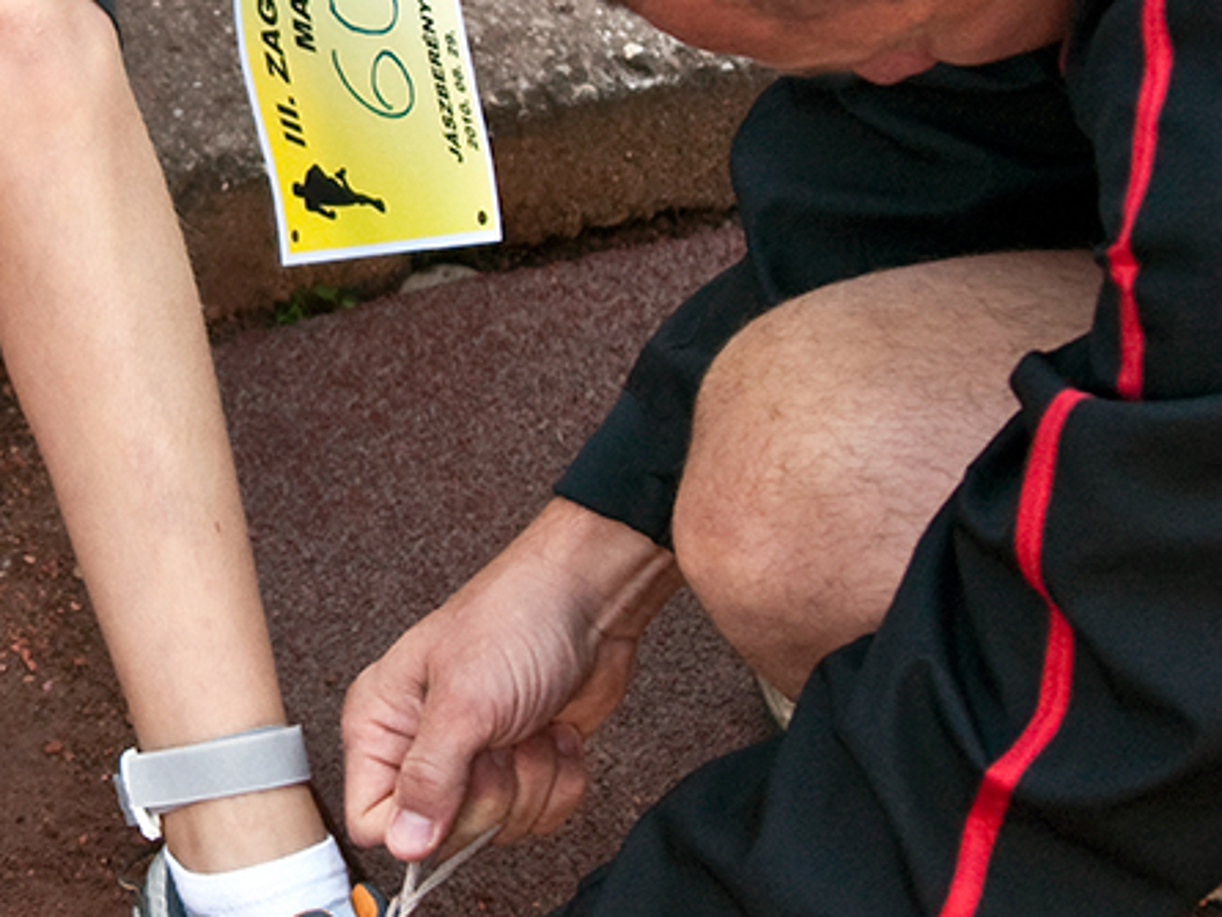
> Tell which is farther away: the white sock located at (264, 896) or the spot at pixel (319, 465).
The spot at pixel (319, 465)
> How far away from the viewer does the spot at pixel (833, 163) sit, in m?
1.52 m
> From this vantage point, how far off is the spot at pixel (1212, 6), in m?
1.21 m
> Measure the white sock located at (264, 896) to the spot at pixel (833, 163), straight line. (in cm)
34 cm
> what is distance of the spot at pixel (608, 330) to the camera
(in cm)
182 cm
